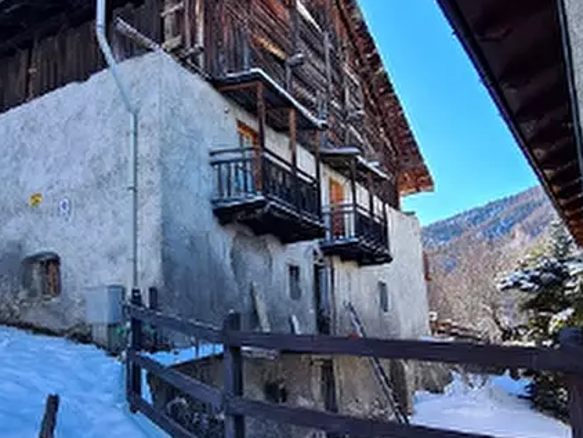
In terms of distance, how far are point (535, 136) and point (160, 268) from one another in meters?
5.77

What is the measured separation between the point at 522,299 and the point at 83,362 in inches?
492

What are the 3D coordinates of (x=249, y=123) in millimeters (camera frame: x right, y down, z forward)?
(-987, -2063, 13061)

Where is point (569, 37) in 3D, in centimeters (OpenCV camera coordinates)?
(125, -81, 289)

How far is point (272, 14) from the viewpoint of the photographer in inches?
602

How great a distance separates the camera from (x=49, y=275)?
1105cm

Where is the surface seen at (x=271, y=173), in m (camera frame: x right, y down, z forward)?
(-0.45, -0.88, 11.77)

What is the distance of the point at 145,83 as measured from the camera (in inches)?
405

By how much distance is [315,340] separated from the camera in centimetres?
364

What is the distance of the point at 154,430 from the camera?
5.08 meters

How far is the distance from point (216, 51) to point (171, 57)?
185 centimetres

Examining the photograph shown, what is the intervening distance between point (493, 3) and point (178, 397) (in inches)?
187

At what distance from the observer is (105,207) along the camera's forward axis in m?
10.2

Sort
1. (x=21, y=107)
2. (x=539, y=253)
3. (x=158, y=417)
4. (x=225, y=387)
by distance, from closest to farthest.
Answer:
1. (x=225, y=387)
2. (x=158, y=417)
3. (x=21, y=107)
4. (x=539, y=253)

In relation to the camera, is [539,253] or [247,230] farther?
[539,253]

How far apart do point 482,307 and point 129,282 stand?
1072 inches

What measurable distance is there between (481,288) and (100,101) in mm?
29921

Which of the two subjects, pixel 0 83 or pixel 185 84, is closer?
pixel 185 84

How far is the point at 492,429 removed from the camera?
523 inches

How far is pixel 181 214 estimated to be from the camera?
10081mm

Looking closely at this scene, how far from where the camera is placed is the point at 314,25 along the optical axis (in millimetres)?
17820

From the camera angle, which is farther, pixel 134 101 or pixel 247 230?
pixel 247 230

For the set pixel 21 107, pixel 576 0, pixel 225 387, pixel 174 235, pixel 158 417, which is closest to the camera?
pixel 576 0
